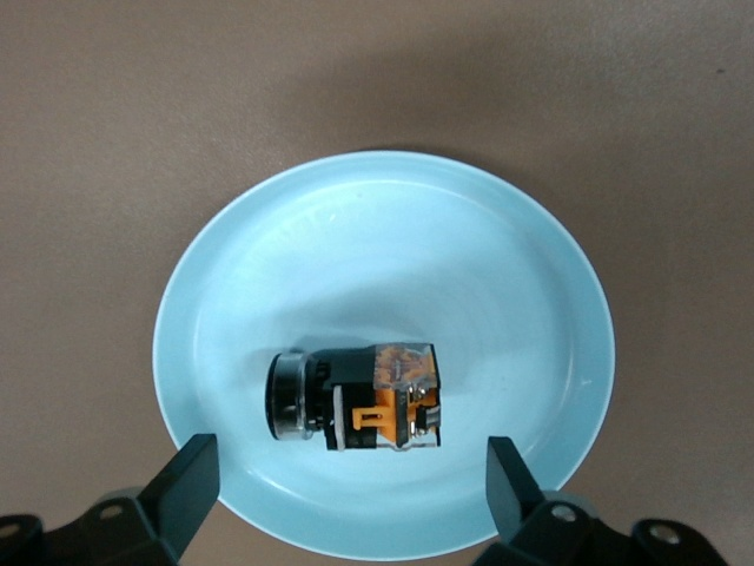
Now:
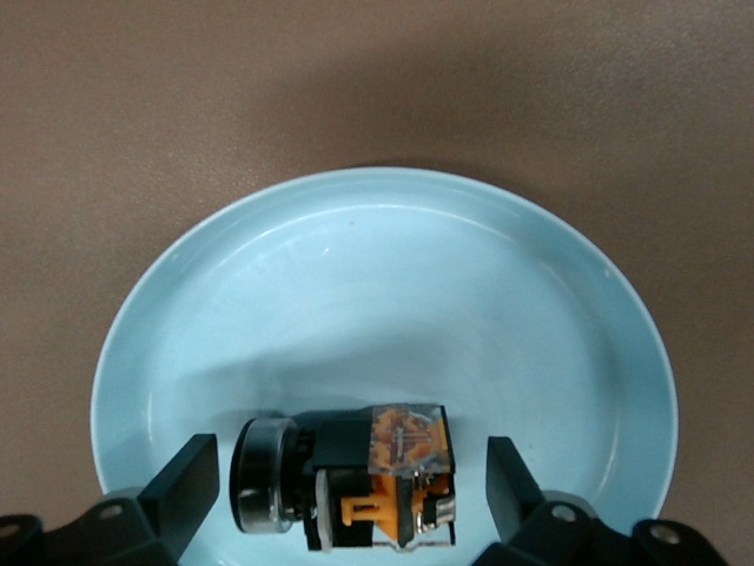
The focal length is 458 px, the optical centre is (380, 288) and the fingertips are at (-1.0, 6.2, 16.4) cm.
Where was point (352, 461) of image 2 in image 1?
[361, 379]
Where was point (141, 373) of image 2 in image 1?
[191, 317]
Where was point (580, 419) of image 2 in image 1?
[542, 356]
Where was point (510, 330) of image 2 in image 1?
[487, 283]
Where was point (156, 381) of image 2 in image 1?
[201, 325]
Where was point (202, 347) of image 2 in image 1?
[237, 296]
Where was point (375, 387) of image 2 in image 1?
[377, 328]
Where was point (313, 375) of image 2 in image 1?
[328, 318]
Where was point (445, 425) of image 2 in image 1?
[434, 357]
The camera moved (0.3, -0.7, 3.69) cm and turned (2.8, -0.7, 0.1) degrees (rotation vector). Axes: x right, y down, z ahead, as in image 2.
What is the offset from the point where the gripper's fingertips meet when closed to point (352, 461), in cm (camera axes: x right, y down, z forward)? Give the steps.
Match in image 1: (361, 379)
Lens distortion: small
Without the rotation = (361, 379) rotated by (-2.8, 0.7, -0.1) degrees = (367, 402)
Parallax in y = 402 - 461 = -59 px
Pixels from centre = 402 - 288 = 114 px
Depth = (focal length * move down - pixels from centre * move ahead) / parallax = (458 * (-0.7) - 114 * 3.69) / (-59) = (-320.6 - 420.66) / (-59) = -741.26 / (-59) = 12.6 cm
Right of the camera = (x - centre x) * depth / focal length = (352 - 380) * 12.6 / 458 = -0.8 cm
Down from the camera = (y - centre y) * depth / focal length = (461 - 288) * 12.6 / 458 = 4.8 cm
Offset = (right, down, depth) - fingertips = (-0.8, 4.8, 12.6) - (-1.0, 6.2, 16.4) = (0.2, -1.4, -3.8) cm
If I closed now, would that point be between the fingertips? maybe
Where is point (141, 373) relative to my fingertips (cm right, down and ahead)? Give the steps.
Match in image 1: (191, 317)
Lens distortion: small
Without the rotation = (191, 317) rotated by (-2.8, 0.7, -0.1) degrees = (197, 340)
Parallax in x = 197 - 141 = 56 px
Pixels from centre = 197 - 380 = -183 px
Depth = (focal length * move right - pixels from centre * move ahead) / parallax = (458 * 0.3 - (-183) * 3.69) / 56 = (137.4 - (-675.27)) / 56 = 812.67 / 56 = 14.5 cm
Right of the camera = (x - centre x) * depth / focal length = (141 - 380) * 14.5 / 458 = -7.6 cm
Down from the camera = (y - centre y) * depth / focal length = (373 - 288) * 14.5 / 458 = 2.7 cm
Offset = (right, down, depth) - fingertips = (-7.6, 2.7, 14.5) - (-1.0, 6.2, 16.4) = (-6.6, -3.5, -1.9) cm
If I closed now, would that point be between the fingertips? no
